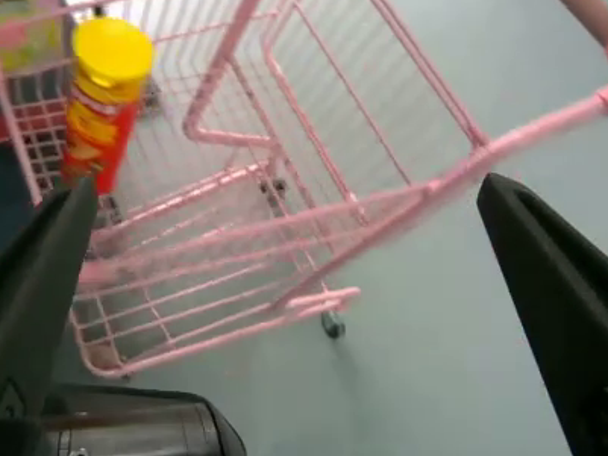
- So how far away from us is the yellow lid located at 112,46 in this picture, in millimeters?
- 417 mm
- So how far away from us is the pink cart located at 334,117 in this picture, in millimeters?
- 1595 mm
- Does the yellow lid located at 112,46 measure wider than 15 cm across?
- no
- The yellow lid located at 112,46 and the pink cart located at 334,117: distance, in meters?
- 1.251 m
